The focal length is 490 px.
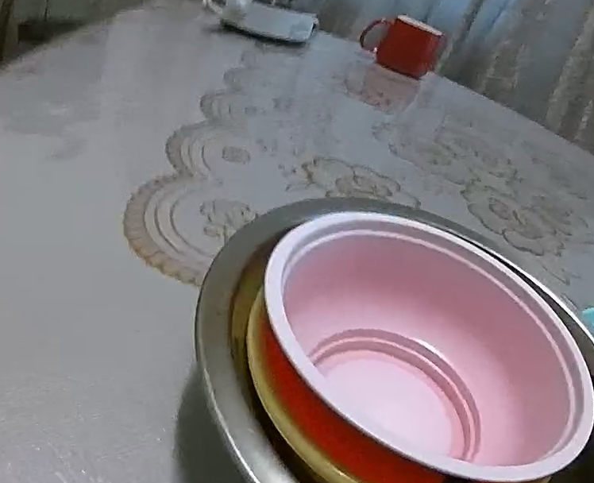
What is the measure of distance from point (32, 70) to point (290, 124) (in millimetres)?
242

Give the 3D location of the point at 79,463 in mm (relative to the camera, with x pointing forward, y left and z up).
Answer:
(134, 73, -66)

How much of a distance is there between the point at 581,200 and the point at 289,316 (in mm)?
565

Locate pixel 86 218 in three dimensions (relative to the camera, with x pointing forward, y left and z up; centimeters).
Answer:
(23.3, 10.6, 1.6)

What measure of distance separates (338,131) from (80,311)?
0.979 ft

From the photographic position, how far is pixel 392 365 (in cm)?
18.3

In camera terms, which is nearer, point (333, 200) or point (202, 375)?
point (202, 375)

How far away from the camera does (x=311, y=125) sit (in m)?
0.418

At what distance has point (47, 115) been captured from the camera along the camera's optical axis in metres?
0.311

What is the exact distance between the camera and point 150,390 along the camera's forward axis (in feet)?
0.542

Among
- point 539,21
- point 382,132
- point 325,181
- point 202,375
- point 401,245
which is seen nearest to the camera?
point 202,375

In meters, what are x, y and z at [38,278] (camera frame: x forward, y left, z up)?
(0.192, 0.113, -0.010)

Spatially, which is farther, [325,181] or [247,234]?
[325,181]

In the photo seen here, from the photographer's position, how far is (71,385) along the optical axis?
15.6 cm

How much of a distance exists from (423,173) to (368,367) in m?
0.273

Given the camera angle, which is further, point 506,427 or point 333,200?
point 333,200

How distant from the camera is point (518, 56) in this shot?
5.612 ft

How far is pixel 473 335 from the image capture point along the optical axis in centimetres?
18.7

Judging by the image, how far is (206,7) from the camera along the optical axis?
746 mm

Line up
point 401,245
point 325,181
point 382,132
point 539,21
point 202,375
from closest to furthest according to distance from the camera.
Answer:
point 202,375, point 401,245, point 325,181, point 382,132, point 539,21

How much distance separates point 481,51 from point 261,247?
76.59 inches

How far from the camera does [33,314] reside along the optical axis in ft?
0.578

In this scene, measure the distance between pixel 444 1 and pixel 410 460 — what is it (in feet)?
6.411
